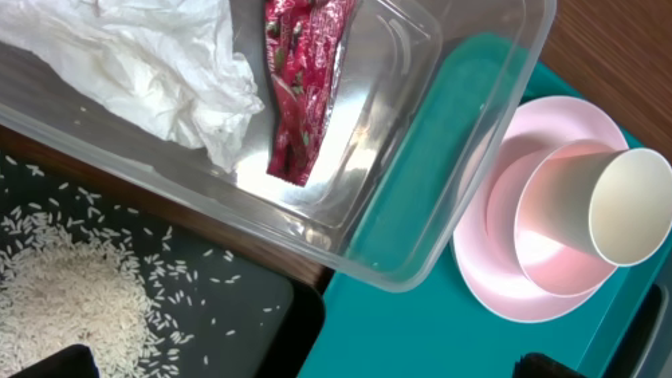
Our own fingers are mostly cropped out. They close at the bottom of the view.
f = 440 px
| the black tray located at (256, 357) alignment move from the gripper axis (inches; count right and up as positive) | -1.5, -6.5 |
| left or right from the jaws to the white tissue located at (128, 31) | left |
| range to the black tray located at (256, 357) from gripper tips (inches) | 9.5 |
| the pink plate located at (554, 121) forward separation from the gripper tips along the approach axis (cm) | 27.7 |
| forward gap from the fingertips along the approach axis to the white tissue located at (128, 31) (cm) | 18.2 |
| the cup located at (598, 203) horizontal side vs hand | right |
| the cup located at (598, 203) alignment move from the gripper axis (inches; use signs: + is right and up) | 7.6, -1.8 |
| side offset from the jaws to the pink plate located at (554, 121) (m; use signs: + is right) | 0.199 |
